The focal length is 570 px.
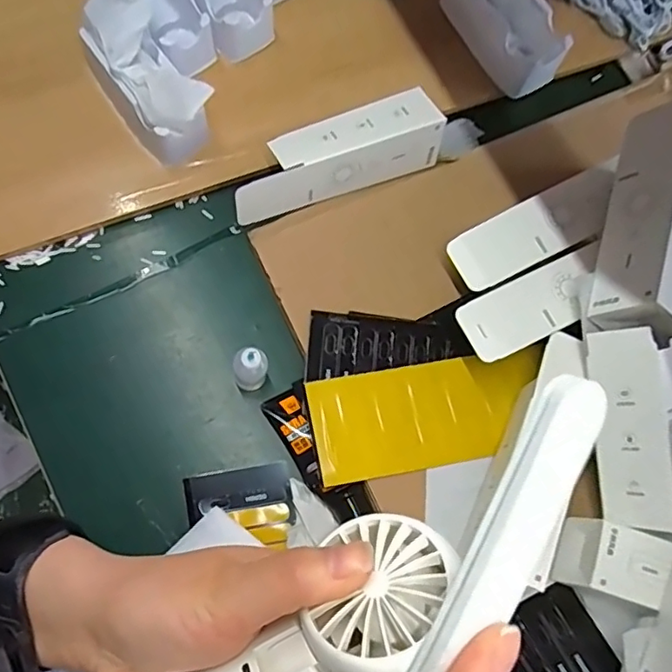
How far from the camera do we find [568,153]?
752 mm

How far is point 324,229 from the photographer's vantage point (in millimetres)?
659

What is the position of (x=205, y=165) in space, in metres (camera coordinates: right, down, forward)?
(-0.154, -0.194, 0.670)

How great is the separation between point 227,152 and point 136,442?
34.8 centimetres

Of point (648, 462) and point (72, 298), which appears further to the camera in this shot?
point (72, 298)

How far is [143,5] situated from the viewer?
2.002ft

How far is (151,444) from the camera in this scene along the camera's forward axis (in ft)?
1.92

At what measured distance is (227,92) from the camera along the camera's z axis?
2.308 ft

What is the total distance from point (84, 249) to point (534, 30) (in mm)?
591

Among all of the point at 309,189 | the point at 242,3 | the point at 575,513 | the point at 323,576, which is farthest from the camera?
the point at 242,3

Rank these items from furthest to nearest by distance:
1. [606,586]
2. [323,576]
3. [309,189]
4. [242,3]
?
1. [242,3]
2. [309,189]
3. [606,586]
4. [323,576]

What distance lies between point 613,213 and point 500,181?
0.14 metres

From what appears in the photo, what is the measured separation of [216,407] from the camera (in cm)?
61.2

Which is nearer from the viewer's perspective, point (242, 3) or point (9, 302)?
point (9, 302)

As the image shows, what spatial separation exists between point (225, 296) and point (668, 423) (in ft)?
1.45

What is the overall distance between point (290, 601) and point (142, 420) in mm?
457

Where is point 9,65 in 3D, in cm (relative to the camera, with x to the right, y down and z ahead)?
(-38.6, -31.6, 66.8)

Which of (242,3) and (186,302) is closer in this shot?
(186,302)

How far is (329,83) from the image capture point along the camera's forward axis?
72.0 cm

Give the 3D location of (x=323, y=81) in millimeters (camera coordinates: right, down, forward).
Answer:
(-20, -300, 719)

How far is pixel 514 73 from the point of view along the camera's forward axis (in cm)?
72.5

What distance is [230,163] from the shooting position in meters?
0.68

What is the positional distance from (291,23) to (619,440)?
1.995 ft
